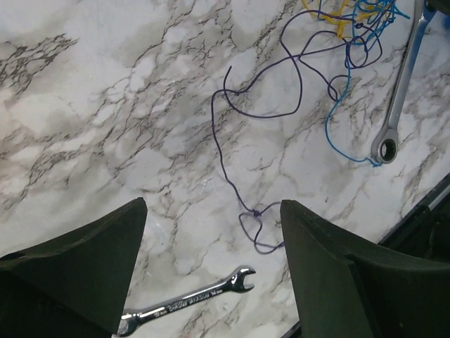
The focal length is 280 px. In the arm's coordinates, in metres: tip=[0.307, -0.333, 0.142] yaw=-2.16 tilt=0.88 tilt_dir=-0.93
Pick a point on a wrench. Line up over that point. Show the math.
Wrench: pixel (133, 318)
Going straight down, the gripper lands at: (171, 185)
Offset right in the picture ≈ -0.036 m
Offset up in the picture ≈ -0.125 m
Picture right, in the arm's axes = (cos(yaw), sin(yaw)) = (cos(-2.16), sin(-2.16)) = (-0.556, -0.831)
Picture up, in the arm's axes = (-sin(yaw), cos(yaw)) = (0.831, -0.556)
Move = offset right · picture right + offset up · picture up = -0.036 · (-0.556, -0.831) + (-0.125) · (0.831, -0.556) = (-0.084, 0.099) m
New position = tip + move = (0.307, -0.333) + (-0.084, 0.099) = (0.223, -0.234) m
Length of the move = √((-0.084)² + 0.099²) = 0.130 m
Lined up already (within 0.02 m)? 0.130 ≥ 0.02, so no
